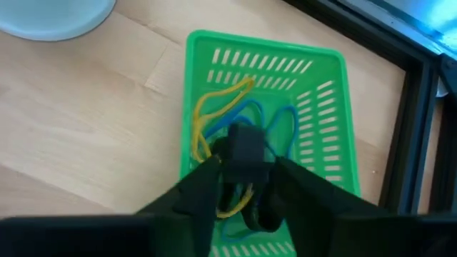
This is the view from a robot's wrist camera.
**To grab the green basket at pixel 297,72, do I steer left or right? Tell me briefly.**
Right, no doubt.

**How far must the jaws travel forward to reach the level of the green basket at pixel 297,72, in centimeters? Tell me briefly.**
About 9.2 cm, forward only.

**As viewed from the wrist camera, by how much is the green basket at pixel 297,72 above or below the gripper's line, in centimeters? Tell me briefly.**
I'd say 3.2 cm up.

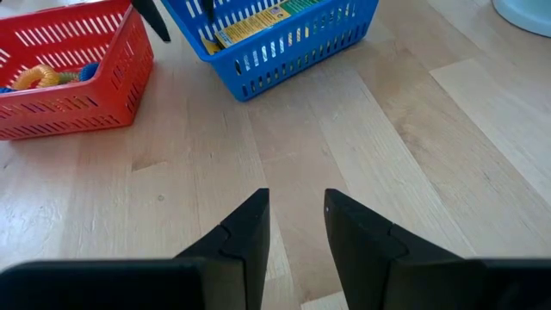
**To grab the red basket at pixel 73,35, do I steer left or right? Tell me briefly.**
Left, no doubt.

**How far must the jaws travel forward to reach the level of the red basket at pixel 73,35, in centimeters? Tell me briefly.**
About 18.7 cm, forward only.

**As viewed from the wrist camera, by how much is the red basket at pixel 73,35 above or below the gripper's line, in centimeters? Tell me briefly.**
I'd say 6.8 cm up.

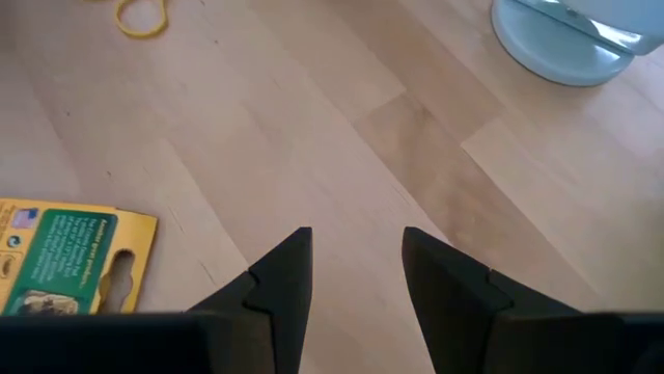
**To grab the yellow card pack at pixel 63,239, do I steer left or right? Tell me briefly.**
Left, no doubt.

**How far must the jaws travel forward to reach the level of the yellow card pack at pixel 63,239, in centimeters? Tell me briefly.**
About 4.0 cm, forward only.

